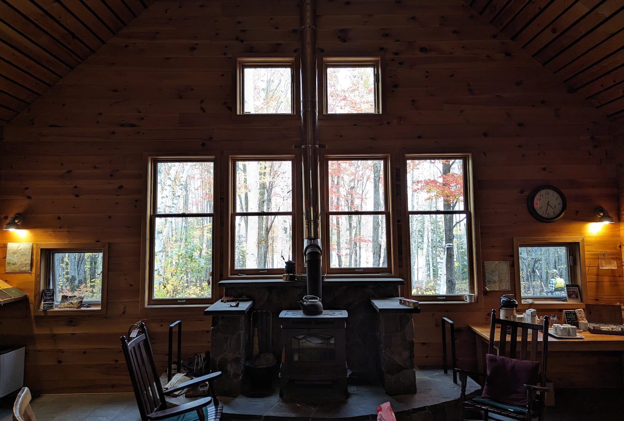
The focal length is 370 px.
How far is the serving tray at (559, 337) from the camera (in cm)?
360.9
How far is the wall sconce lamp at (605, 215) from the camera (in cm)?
416.0
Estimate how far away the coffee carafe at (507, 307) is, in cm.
377.0
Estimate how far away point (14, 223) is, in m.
4.109
